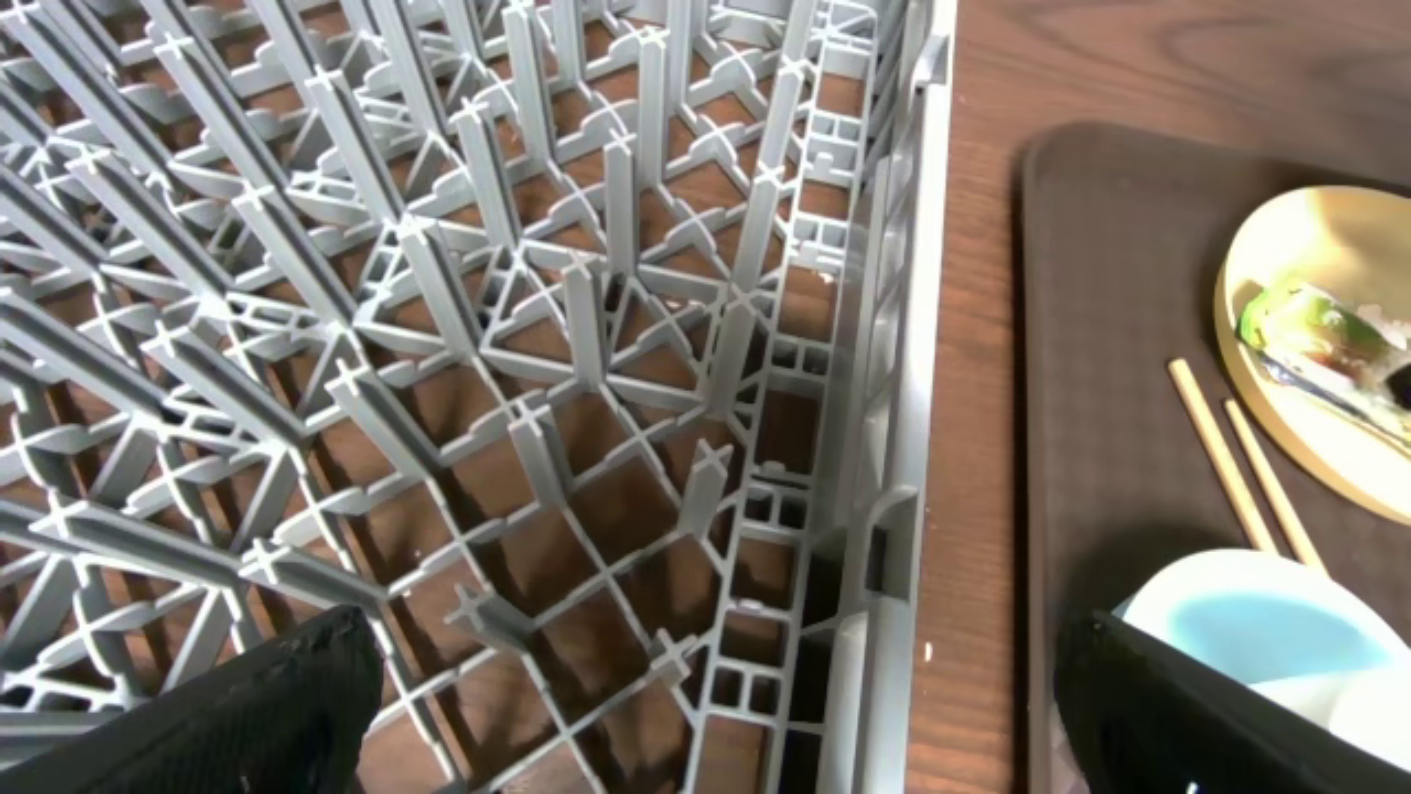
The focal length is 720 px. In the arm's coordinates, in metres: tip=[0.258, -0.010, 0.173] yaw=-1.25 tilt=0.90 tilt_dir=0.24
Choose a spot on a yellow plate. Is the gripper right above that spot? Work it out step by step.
Yellow plate: pixel (1330, 232)
Going straight down, the gripper lands at: (652, 703)
Error right in the picture ≈ 0.335 m
Error up in the picture ≈ 0.226 m
Picture right, in the arm's axes = (cos(yaw), sin(yaw)) = (cos(-1.25), sin(-1.25)) = (0.315, -0.949)
Picture up, in the arm's axes = (-sin(yaw), cos(yaw)) = (0.949, 0.315)
Move = error right × picture right + error up × picture up = 0.335 × (0.315, -0.949) + 0.226 × (0.949, 0.315) = (0.320, -0.247) m
Target = tip + move = (0.258, -0.010) + (0.320, -0.247) = (0.578, -0.257) m
Distance to move = √(0.320² + (-0.247)²) = 0.404 m
Lined up (within 0.02 m)? 0.404 ≥ 0.02, so no
